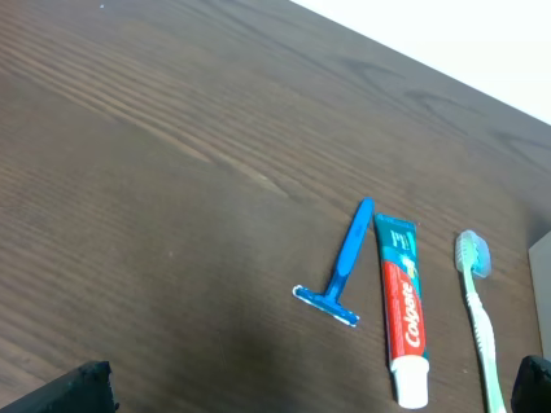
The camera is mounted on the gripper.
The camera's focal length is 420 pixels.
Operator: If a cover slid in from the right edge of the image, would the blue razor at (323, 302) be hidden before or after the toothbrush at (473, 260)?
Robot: after
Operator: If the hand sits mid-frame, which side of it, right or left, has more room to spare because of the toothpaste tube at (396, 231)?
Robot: left
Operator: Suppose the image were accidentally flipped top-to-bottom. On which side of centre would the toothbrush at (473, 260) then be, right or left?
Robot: right
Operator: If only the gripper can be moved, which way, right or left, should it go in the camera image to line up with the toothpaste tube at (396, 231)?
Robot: right
